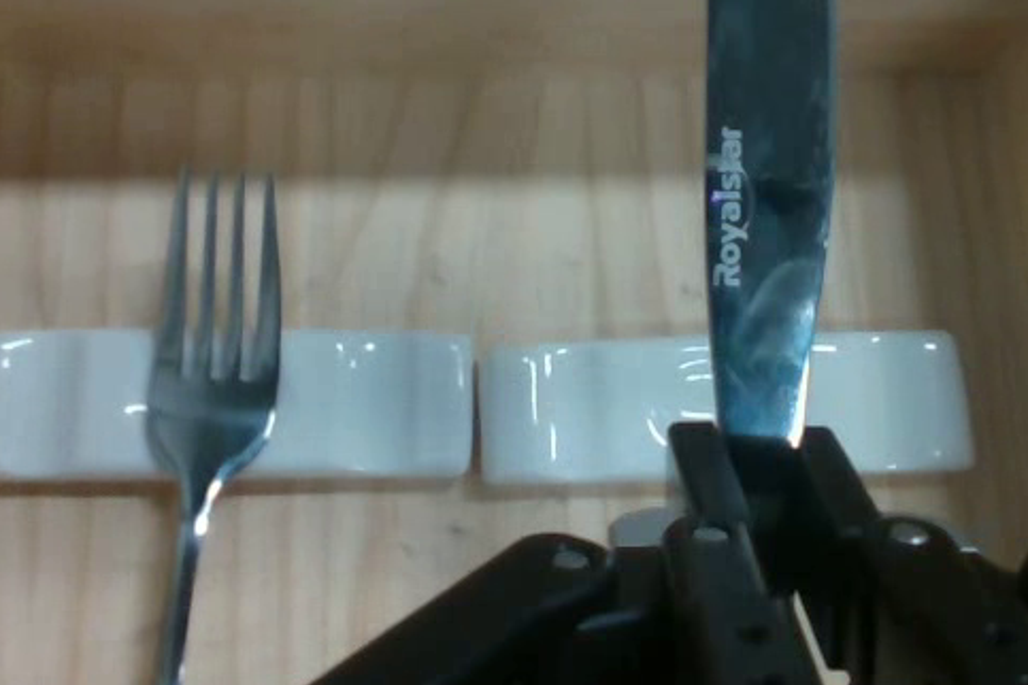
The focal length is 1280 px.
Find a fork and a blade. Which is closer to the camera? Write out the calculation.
Fork: at (209, 398), depth ≈ 29.2 cm
Blade: at (773, 32), depth ≈ 17.4 cm
Compare the depths: 17.4 < 29.2
Closer to the camera: blade
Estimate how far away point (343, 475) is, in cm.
29.3
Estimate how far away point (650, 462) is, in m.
0.299
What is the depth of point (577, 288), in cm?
31.9
